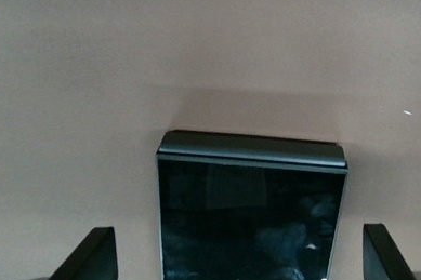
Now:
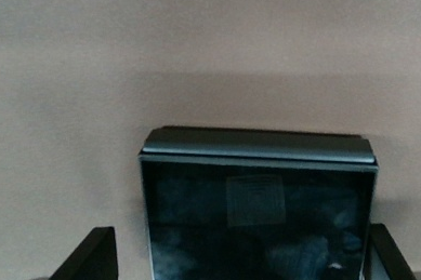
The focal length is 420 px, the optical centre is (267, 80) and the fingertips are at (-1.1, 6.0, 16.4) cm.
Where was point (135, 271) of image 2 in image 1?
[148, 245]
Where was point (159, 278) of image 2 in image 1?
[166, 253]
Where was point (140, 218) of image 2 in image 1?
[153, 202]
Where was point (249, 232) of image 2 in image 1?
[242, 218]
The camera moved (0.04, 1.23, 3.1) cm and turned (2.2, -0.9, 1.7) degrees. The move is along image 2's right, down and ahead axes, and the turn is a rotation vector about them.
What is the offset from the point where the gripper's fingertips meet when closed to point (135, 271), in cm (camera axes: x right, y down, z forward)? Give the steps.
Match in image 1: (148, 245)
Lens distortion: small
Without the rotation = (148, 245) rotated by (-2.2, 0.9, -1.7) degrees = (158, 267)
Shift in x = 158 − 135 = 23 px
Pixels from centre = 158 − 267 = -109 px
Depth = (focal length × move right − pixels from centre × move ahead) / shift = (420 × 0.04 − (-109) × 3.1) / 23 = (16.8 − (-337.9)) / 23 = 354.7 / 23 = 15.4 cm
Right of the camera = (x − centre x) × depth / focal length = (135 − 267) × 15.4 / 420 = -4.8 cm
Down from the camera = (y − centre y) × depth / focal length = (271 − 80) × 15.4 / 420 = 7.0 cm
From the fingertips = (right, down, depth) − fingertips = (-4.8, 7.0, 15.4) − (-1.1, 6.0, 16.4) = (-3.7, 1.0, -1.0) cm
Between the fingers? maybe
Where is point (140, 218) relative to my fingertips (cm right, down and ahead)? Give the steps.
Match in image 1: (153, 202)
Lens distortion: small
Without the rotation = (153, 202) rotated by (-2.2, 0.9, -1.7) degrees = (163, 222)
Shift in x = 163 − 140 = 23 px
Pixels from centre = 163 − 267 = -104 px
Depth = (focal length × move right − pixels from centre × move ahead) / shift = (420 × 0.04 − (-104) × 3.1) / 23 = (16.8 − (-322.4)) / 23 = 339.2 / 23 = 14.7 cm
Right of the camera = (x − centre x) × depth / focal length = (140 − 267) × 14.7 / 420 = -4.4 cm
Down from the camera = (y − centre y) × depth / focal length = (218 − 80) × 14.7 / 420 = 4.8 cm
From the fingertips = (right, down, depth) − fingertips = (-4.4, 4.8, 14.7) − (-1.1, 6.0, 16.4) = (-3.3, -1.2, -1.7) cm
Between the fingers? maybe
